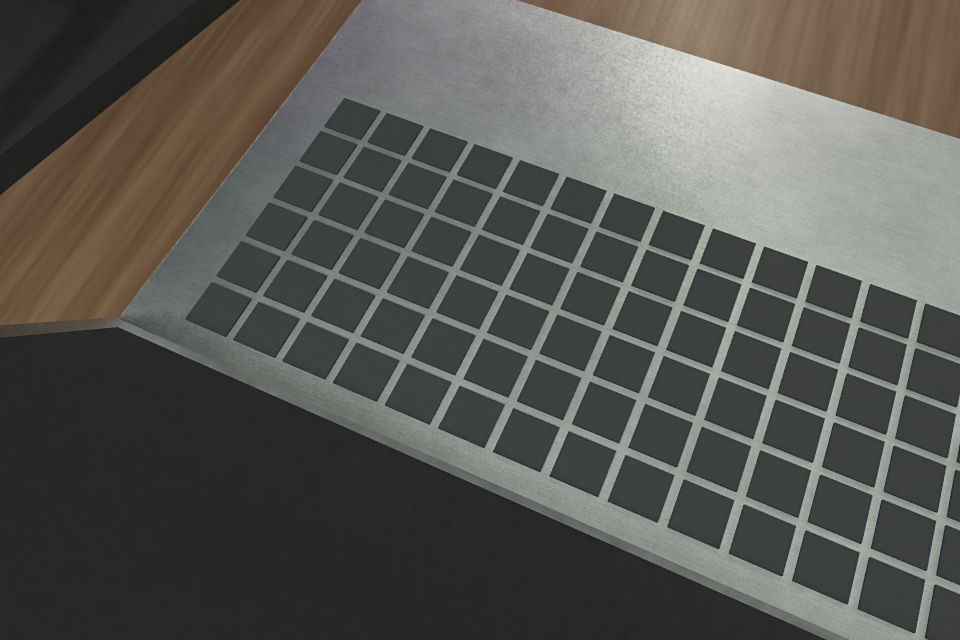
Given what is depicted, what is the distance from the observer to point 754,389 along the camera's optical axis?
0.897 ft

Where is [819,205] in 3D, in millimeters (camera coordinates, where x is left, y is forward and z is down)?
(-126, 310, -42)

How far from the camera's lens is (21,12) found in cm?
35.3

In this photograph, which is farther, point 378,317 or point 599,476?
point 378,317

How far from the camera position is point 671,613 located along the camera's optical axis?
207mm

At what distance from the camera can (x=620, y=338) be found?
0.282 metres

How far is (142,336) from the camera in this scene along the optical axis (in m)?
0.275

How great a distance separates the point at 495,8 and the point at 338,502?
9.58 inches

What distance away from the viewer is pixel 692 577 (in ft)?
0.784

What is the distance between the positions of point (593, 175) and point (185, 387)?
16.6 cm

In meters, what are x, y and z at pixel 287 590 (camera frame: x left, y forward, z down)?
(0.035, 0.153, 0.049)

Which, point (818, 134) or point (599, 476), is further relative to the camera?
point (818, 134)

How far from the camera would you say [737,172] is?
1.042 feet

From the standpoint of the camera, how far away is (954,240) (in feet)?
0.994

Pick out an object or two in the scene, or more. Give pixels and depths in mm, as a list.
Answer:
- laptop [512, 364]: 276 mm

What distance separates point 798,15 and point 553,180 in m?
0.157

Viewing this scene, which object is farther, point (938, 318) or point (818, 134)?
point (818, 134)

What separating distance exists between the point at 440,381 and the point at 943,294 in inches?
6.99
